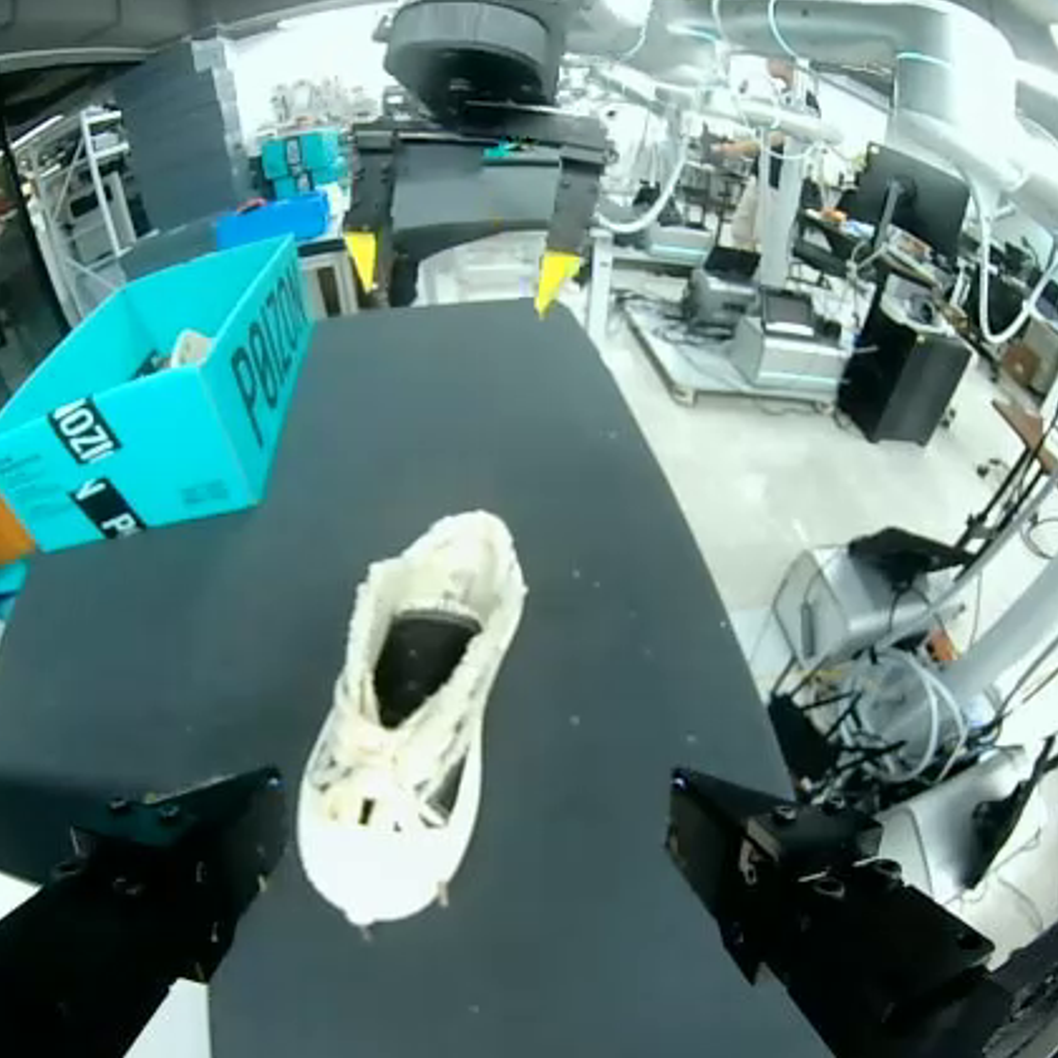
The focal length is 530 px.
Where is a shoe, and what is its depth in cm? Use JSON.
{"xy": [389, 807], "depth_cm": 23.6}
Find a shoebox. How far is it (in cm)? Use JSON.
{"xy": [109, 447], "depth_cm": 36.4}
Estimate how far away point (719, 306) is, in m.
1.935
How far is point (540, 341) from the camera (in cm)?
62.5
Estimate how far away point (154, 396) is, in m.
0.341
